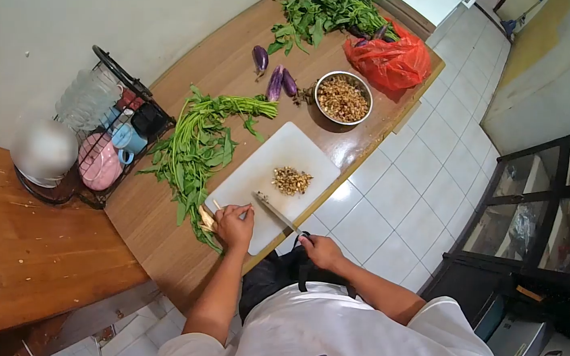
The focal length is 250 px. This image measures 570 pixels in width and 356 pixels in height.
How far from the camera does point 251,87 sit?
787 mm

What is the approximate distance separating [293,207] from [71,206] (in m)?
0.721

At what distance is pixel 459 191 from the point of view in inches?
57.60

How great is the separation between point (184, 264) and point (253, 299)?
24.7 cm

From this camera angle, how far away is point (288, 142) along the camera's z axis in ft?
2.477

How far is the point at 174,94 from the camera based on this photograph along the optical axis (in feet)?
2.561

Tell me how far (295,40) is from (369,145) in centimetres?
45.8

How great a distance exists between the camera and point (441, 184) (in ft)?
4.866

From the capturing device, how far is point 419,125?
59.94 inches

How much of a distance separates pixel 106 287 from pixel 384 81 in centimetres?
104.5

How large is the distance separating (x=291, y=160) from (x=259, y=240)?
0.838ft

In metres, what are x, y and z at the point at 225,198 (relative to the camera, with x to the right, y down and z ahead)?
(-0.179, 0.061, 0.727)

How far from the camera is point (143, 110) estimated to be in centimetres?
63.5

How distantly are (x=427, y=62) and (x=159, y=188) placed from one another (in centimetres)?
100.0

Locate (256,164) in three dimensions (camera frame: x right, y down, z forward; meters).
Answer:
(-0.086, -0.041, 0.742)

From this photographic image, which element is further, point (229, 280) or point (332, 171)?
point (332, 171)

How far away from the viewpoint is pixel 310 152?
75.3 cm

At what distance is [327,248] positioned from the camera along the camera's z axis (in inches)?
23.85

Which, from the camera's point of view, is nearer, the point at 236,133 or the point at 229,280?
the point at 229,280

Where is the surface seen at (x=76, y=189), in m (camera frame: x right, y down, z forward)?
(-0.756, 0.036, 0.668)
